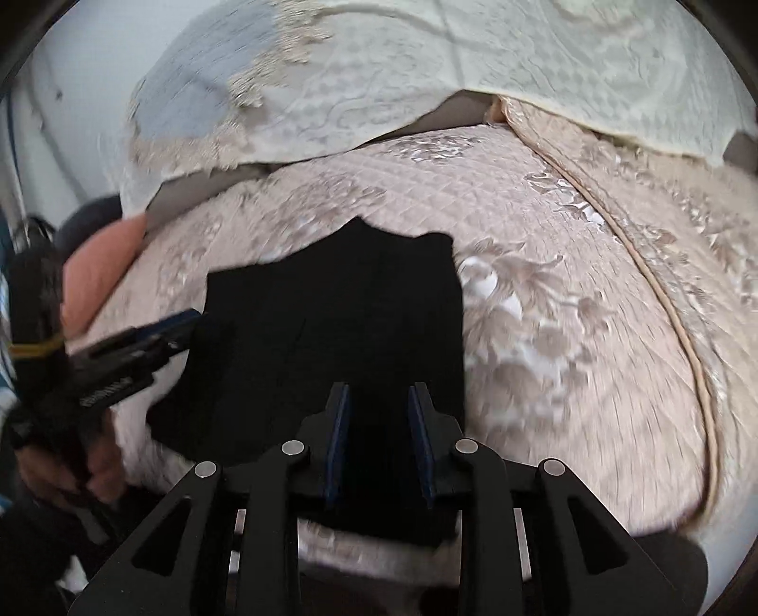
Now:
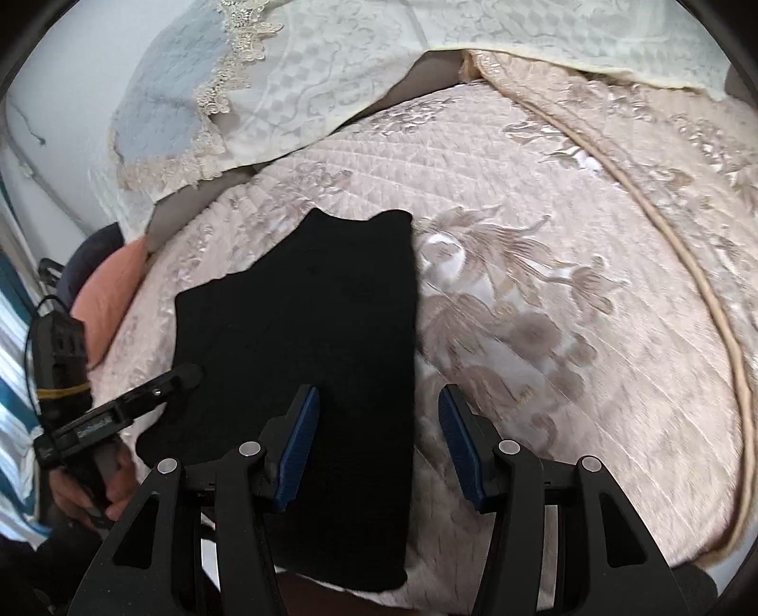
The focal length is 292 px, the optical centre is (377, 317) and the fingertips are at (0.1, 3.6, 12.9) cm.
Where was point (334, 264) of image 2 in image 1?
[381, 269]
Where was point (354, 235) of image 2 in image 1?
[400, 247]
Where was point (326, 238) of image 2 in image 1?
[372, 246]
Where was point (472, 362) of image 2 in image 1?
[506, 358]
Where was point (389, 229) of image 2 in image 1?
[431, 247]
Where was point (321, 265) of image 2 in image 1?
[368, 267]
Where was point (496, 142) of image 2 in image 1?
[520, 188]
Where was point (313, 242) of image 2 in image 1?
[358, 248]
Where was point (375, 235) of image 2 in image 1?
[420, 250]
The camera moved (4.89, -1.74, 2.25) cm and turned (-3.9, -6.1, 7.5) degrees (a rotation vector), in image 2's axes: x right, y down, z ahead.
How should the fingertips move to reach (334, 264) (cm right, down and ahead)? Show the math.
Match in image 1: (381, 269)
Lens distortion: small
Corrected for the turn = (381, 269) rotated by (3.9, 6.1, -7.5) degrees = (405, 246)
Shift in x = 405 - 334 = 71 px
Pixels from centre = 405 - 377 = 28 px
Depth = (focal length · move right - pixels from centre · move ahead) / shift = (292 · 4.89 - 28 · 2.25) / 71 = (1427.88 - 63) / 71 = 1364.88 / 71 = 19.2 cm
Right of the camera = (x - centre x) · depth / focal length = (334 - 377) · 19.2 / 292 = -2.8 cm
Down from the camera = (y - centre y) · depth / focal length = (264 - 317) · 19.2 / 292 = -3.5 cm
From the fingertips = (right, down, depth) - fingertips = (-2.8, -3.5, 19.2) - (0.1, 3.6, 12.9) = (-2.9, -7.1, 6.3) cm
Would closing now pinch that exact spot? no
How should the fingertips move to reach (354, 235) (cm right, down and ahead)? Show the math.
Match in image 1: (400, 247)
Lens distortion: small
Corrected for the turn = (400, 247) rotated by (3.9, 6.1, -7.5) degrees = (421, 220)
Shift in x = 421 - 354 = 67 px
Pixels from centre = 421 - 377 = 44 px
Depth = (focal length · move right - pixels from centre · move ahead) / shift = (292 · 4.89 - 44 · 2.25) / 67 = (1427.88 - 99) / 67 = 1328.88 / 67 = 19.8 cm
Right of the camera ≈ -1.6 cm
Down from the camera ≈ -5.8 cm
From the fingertips = (right, down, depth) - fingertips = (-1.6, -5.8, 19.8) - (0.1, 3.6, 12.9) = (-1.7, -9.4, 6.9) cm
Would closing now pinch that exact spot? no
